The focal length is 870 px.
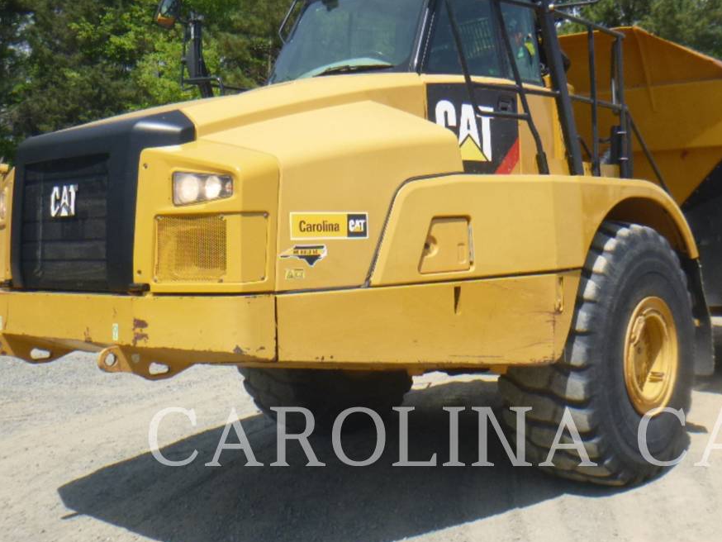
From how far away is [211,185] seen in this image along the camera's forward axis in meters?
3.07

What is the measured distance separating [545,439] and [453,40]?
191 cm

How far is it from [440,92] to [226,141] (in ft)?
3.68

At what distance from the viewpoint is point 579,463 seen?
3.91m

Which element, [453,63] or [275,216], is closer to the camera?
[275,216]

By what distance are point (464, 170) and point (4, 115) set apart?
29.6m

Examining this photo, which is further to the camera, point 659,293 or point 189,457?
point 189,457

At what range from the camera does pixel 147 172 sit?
3.26m

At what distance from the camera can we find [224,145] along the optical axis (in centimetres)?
313

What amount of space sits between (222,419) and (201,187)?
10.9 feet

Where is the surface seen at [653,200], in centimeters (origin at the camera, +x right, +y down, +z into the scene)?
(156, -37, 449)

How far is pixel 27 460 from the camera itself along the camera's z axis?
5386 millimetres

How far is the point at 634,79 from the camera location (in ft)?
19.8

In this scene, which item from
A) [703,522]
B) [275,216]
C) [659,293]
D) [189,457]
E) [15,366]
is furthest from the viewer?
[15,366]

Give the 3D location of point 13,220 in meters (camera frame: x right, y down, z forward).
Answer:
(-1.55, -0.24, 4.06)

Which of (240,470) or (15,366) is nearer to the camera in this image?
(240,470)

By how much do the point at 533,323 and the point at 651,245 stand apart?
1.05 meters

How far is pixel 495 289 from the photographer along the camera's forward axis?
3492mm

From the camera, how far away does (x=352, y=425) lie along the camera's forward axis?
565 cm

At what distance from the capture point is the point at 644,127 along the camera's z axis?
6.14 m

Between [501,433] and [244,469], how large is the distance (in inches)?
55.1

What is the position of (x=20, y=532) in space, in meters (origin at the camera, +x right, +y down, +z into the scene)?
(-1.50, 1.15, 4.13)

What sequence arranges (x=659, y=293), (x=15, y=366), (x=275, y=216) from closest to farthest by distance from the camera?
(x=275, y=216) < (x=659, y=293) < (x=15, y=366)
